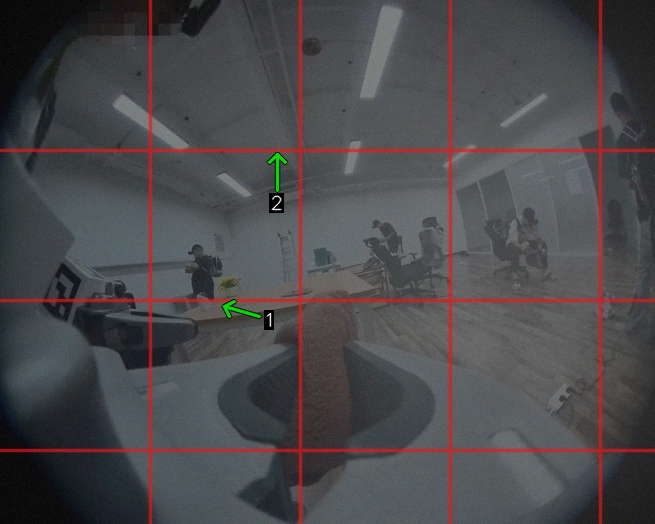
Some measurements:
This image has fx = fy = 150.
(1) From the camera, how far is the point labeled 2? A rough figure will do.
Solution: Roughly 10 ft
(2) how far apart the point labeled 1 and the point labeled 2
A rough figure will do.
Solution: Roughly 12 ft
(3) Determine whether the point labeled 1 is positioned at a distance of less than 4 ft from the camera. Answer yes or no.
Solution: Yes
